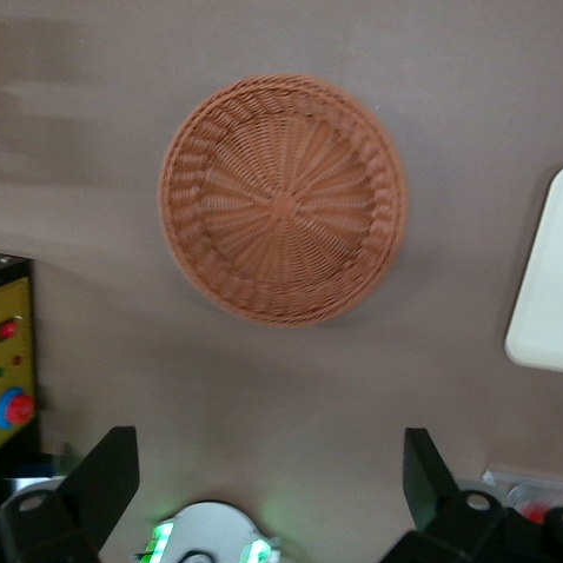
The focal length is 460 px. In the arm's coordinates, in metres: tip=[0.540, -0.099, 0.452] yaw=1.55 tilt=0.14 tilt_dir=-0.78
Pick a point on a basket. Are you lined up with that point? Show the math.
Basket: pixel (282, 199)
Where the gripper would land: (330, 238)
Error right in the image ≈ -0.061 m
Error up in the image ≈ 0.049 m
Image right, in the arm's axes = (cos(yaw), sin(yaw)) = (cos(1.55), sin(1.55)) = (0.021, 1.000)
Image up, in the arm's axes = (-sin(yaw), cos(yaw)) = (-1.000, 0.021)
Move = error right * image right + error up * image up = -0.061 * (0.021, 1.000) + 0.049 * (-1.000, 0.021) = (-0.050, -0.060) m
Goal = tip + move = (0.540, -0.099) + (-0.050, -0.060) = (0.490, -0.159) m
Distance to move = sqrt((-0.050)^2 + (-0.060)^2) = 0.078 m
Lined up (within 0.02 m)? 0.078 >= 0.02, so no
